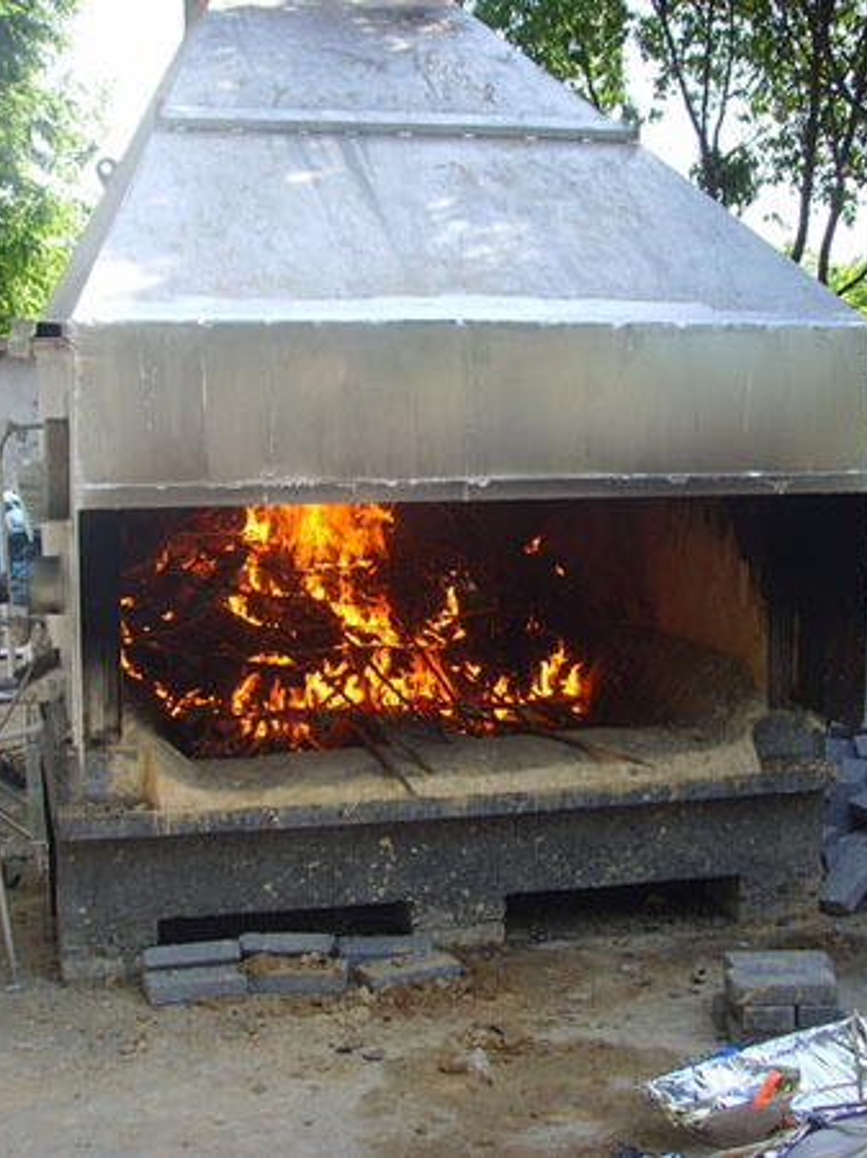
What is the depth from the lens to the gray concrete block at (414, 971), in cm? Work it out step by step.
Edges: (356, 979), (459, 962)
True size parallel to the image plane ≈ 34.5 cm
Size in pixels = √((459 - 356)² + (979 - 962)²) = 104 px
Focal length ≈ 1520 px
Distance from the camera = focal length × true size / size in pixels = 1520 × 34.5 / 104 = 504.2 cm
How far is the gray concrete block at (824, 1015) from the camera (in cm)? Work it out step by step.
Edges: (794, 1020), (846, 1015)
True size parallel to the image plane ≈ 15.5 cm
Size in pixels = √((846 - 794)² + (1020 - 1015)²) = 52 px
Distance from the camera = focal length × true size / size in pixels = 1520 × 15.5 / 52 = 453.1 cm
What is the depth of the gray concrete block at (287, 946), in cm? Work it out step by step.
Edges: (238, 943), (336, 942)
True size parallel to the image plane ≈ 32.3 cm
Size in pixels = √((336 - 238)² + (943 - 942)²) = 98 px
Distance from the camera = focal length × true size / size in pixels = 1520 × 32.3 / 98 = 501.0 cm
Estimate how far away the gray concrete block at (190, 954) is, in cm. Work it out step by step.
Edges: (140, 960), (241, 951)
True size parallel to the image plane ≈ 32.9 cm
Size in pixels = √((241 - 140)² + (960 - 951)²) = 101 px
Distance from the camera = focal length × true size / size in pixels = 1520 × 32.9 / 101 = 495.1 cm
